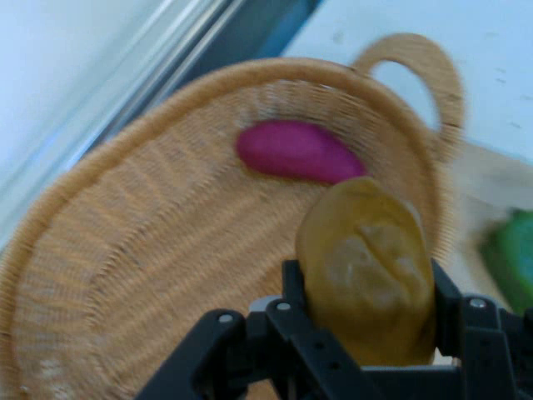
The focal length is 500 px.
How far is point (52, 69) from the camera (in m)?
0.504
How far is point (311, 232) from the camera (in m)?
0.170
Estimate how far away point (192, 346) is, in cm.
11.8
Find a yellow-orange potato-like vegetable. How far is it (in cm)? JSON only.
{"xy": [363, 257], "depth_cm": 15.1}
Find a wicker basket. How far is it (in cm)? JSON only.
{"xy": [158, 233], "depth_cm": 44.7}
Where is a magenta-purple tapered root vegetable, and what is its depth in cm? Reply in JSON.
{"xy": [287, 149], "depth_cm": 40.3}
